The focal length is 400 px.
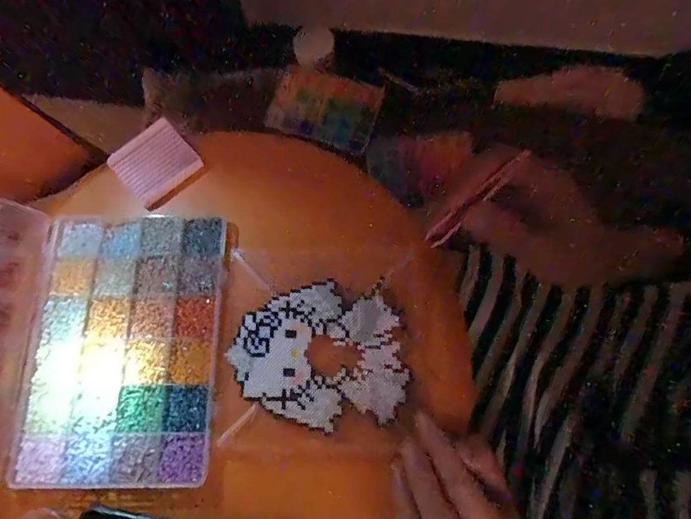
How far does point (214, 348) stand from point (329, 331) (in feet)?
0.272

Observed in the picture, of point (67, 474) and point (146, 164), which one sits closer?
point (67, 474)

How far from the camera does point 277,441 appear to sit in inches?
10.57

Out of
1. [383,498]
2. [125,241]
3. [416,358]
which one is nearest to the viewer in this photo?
[383,498]

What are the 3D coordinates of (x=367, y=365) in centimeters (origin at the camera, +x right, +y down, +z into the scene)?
(1.5, 7.4, 28.0)

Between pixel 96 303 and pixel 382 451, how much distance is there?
22.8 cm

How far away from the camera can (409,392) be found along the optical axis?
27.4cm

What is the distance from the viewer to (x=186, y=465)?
26.5 centimetres

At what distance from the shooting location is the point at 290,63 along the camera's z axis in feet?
0.913

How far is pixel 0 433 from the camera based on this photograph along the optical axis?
265 mm

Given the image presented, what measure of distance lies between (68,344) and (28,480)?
8.8 centimetres

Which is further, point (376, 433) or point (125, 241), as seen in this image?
point (125, 241)

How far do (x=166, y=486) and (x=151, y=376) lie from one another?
0.071m

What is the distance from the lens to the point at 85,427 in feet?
0.892

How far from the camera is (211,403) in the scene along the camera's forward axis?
27.7cm

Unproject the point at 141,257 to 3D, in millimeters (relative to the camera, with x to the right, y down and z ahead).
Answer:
(-154, -1, 305)

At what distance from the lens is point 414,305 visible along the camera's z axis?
0.287 metres

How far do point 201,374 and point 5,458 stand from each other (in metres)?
0.133

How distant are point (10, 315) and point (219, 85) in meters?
0.221

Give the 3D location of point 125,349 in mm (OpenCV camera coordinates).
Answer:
(-157, 64, 286)

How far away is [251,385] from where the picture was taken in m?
0.279

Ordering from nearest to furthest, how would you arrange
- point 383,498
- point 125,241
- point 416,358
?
point 383,498 < point 416,358 < point 125,241
